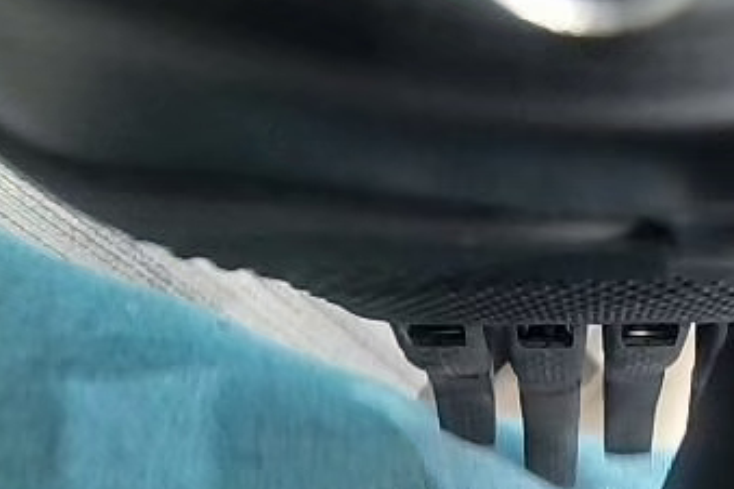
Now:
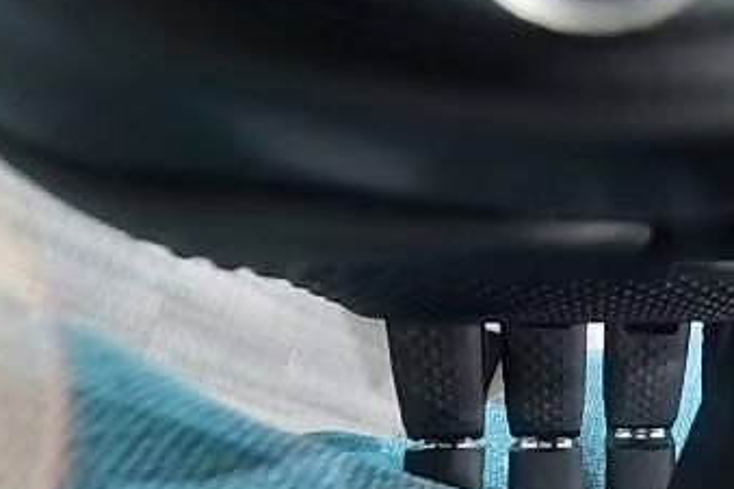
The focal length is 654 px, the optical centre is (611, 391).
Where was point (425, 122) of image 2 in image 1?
on the gripper
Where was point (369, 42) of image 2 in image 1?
on the gripper
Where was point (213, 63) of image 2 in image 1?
on the gripper
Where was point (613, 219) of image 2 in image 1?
on the gripper
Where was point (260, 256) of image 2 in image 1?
on the gripper
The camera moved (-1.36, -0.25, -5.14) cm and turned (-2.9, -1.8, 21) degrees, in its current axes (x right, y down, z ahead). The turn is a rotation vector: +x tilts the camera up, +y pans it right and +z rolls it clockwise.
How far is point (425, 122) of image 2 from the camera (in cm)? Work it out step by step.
Match in image 1: it moves with the camera, so can't triangulate
Depth ~ 5.3 cm
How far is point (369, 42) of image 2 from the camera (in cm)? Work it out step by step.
Match in image 1: it moves with the camera, so can't triangulate
Depth ~ 4.9 cm
